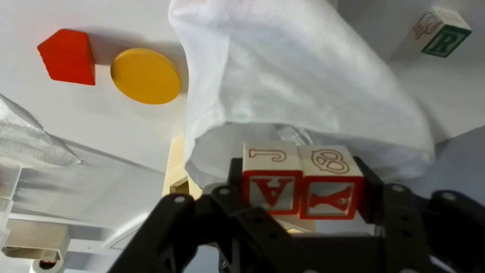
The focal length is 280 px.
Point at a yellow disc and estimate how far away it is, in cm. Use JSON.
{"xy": [145, 78], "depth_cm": 29.3}
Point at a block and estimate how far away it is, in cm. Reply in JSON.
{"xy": [332, 181], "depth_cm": 13.6}
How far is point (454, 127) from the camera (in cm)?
40.6
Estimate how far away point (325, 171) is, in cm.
13.7
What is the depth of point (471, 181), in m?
0.385
